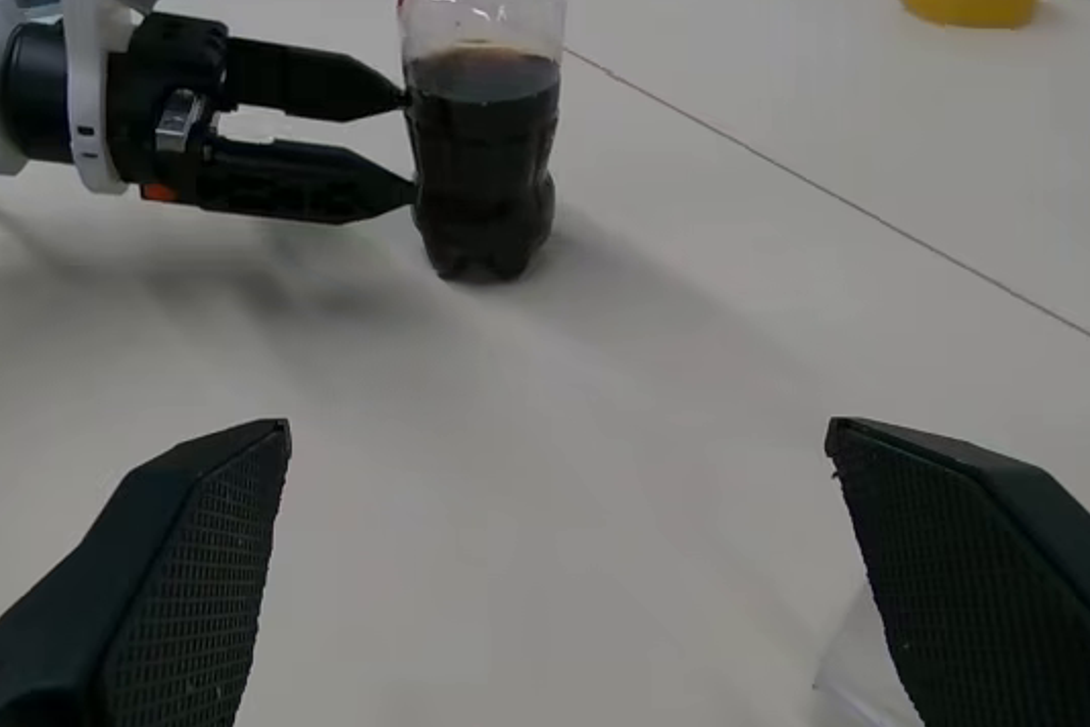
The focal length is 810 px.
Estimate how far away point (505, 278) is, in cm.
34.3
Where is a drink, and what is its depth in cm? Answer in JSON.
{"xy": [484, 103], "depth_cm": 28.4}
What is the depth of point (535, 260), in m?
0.355
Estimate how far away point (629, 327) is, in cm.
32.1
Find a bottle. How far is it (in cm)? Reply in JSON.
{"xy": [480, 5], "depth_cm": 27.0}
